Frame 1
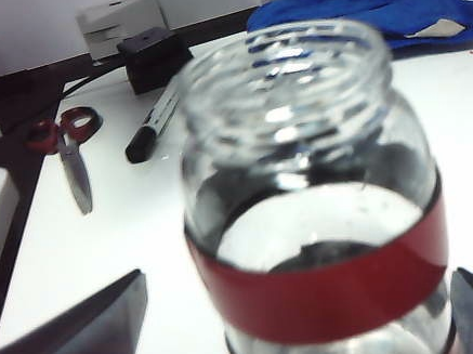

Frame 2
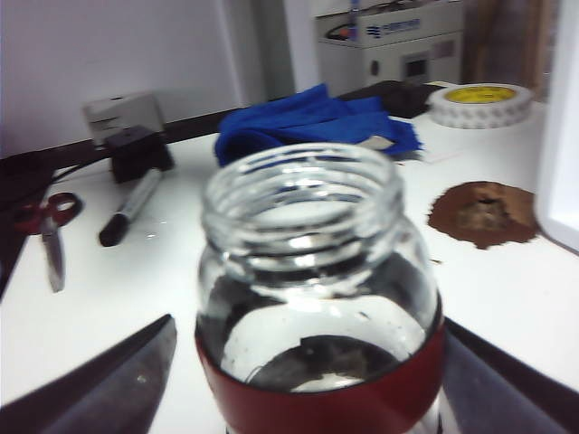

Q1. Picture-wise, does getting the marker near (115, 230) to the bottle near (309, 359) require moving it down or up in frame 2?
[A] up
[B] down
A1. B

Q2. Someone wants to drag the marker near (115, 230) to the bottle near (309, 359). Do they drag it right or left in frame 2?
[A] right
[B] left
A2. A

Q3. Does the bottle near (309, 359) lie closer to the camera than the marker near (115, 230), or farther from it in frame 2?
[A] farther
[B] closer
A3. B

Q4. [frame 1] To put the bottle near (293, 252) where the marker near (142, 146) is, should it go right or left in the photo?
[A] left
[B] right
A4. A

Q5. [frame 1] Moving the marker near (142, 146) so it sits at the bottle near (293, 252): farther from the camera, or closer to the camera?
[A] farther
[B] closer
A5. B

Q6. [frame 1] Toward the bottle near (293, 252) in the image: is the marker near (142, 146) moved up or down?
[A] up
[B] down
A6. B

